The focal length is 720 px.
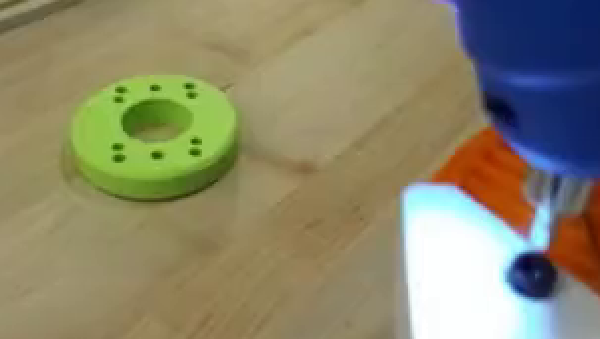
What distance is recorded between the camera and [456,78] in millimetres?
483

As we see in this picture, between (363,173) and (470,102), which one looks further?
(470,102)

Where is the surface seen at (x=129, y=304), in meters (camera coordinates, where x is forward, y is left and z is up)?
(0.341, 0.076, -0.060)

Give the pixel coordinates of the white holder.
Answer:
(476, 336)

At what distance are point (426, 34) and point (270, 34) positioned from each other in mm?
115

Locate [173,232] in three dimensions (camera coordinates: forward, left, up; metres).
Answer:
(0.372, 0.062, -0.031)

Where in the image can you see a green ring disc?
(155, 135)

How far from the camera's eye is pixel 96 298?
0.343 meters

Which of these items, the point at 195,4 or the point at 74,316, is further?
the point at 195,4

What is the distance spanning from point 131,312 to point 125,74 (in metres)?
0.182

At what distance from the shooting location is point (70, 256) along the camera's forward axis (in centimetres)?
35.9

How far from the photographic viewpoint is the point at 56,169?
1.315 feet

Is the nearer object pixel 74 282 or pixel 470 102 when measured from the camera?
pixel 74 282

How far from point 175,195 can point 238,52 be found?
0.142 metres

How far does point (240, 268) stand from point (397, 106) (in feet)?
0.526

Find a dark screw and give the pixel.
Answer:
(529, 276)

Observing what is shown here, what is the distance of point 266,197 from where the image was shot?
393 millimetres

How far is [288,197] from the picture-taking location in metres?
0.394

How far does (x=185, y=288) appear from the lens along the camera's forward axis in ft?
1.142

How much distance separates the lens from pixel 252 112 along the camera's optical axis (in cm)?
44.4
